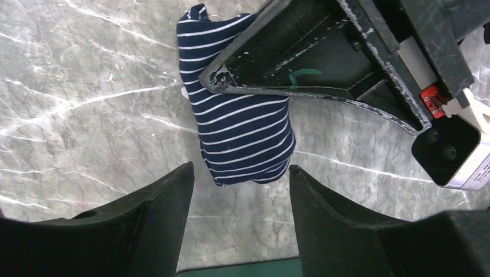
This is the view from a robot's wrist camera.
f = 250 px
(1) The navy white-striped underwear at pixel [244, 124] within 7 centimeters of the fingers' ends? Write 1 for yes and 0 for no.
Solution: 1
